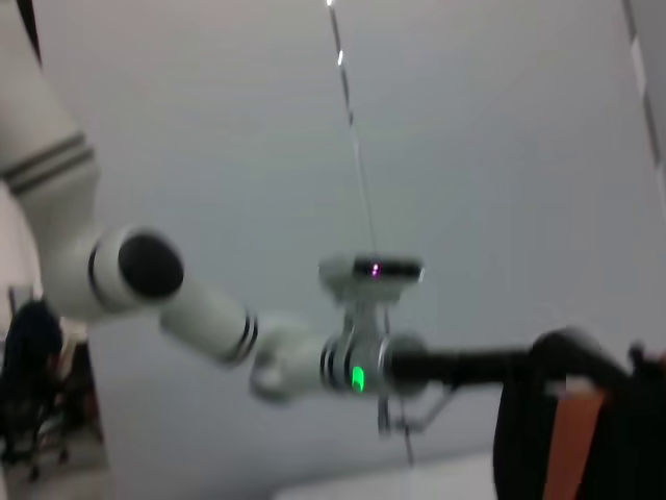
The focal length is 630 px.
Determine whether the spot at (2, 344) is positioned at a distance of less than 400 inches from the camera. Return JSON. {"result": true}
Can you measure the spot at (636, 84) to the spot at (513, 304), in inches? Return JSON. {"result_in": 14.2}
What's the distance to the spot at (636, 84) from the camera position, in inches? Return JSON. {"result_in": 35.8}
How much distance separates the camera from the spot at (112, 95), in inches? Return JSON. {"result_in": 33.7}
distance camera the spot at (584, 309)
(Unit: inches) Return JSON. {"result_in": 35.3}
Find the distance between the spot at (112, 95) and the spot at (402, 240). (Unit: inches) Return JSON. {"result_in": 17.3}
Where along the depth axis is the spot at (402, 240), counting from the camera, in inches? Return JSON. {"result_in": 34.6}
